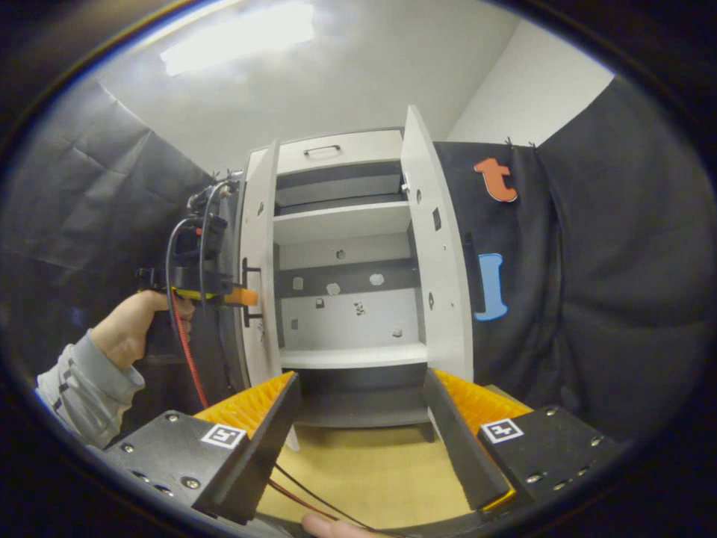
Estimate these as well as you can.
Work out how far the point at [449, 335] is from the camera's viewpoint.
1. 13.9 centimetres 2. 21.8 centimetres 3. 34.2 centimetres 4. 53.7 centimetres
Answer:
3
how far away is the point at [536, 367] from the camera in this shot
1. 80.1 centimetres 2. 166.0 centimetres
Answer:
1
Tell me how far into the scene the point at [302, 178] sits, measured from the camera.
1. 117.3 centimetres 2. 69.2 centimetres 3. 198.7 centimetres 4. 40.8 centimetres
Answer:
2
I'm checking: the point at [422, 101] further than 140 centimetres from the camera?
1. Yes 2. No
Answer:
1
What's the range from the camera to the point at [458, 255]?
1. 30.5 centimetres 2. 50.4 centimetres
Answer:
1
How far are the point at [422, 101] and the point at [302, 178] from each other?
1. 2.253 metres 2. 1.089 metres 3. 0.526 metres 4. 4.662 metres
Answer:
1
